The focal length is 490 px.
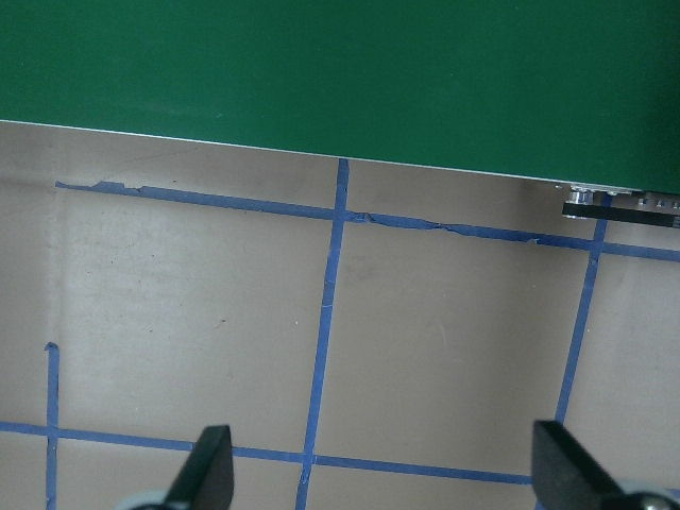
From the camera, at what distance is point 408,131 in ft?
1.178

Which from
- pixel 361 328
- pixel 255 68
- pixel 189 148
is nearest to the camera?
pixel 255 68

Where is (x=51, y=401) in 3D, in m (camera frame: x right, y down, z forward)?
(-0.275, 0.138, 0.466)

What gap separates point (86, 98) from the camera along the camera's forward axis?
0.351 metres

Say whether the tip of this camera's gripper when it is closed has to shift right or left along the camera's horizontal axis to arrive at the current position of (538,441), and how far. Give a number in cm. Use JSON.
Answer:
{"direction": "right", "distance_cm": 4.4}

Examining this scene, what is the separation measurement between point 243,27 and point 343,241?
0.629 feet

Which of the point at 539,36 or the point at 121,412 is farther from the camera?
the point at 121,412

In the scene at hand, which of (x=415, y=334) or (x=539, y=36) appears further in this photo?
(x=415, y=334)

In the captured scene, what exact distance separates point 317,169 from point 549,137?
18.9 cm

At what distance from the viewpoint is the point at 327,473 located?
0.484 meters

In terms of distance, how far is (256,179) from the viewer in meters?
0.435

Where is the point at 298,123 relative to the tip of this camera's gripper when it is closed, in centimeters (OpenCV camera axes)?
(-4.4, -15.2, 19.7)

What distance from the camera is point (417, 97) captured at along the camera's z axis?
1.168 ft

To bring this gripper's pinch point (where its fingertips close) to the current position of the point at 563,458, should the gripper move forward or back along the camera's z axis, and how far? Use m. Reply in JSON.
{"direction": "back", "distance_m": 0.036}

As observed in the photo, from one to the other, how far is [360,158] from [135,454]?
35.7 cm

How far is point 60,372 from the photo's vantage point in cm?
46.1

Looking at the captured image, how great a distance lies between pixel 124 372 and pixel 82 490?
133 mm

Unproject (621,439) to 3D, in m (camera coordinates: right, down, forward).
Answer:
(0.274, 0.182, 0.484)

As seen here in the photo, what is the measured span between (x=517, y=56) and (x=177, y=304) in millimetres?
348

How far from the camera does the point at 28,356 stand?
45.8cm

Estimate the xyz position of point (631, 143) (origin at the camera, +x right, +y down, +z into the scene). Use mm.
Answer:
(214, -82, 364)

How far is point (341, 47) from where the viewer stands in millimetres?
350

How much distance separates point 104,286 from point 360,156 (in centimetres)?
26.5

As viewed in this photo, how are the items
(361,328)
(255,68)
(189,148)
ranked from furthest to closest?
(361,328) → (189,148) → (255,68)

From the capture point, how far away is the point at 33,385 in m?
0.463

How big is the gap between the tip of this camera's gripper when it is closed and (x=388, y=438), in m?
0.342
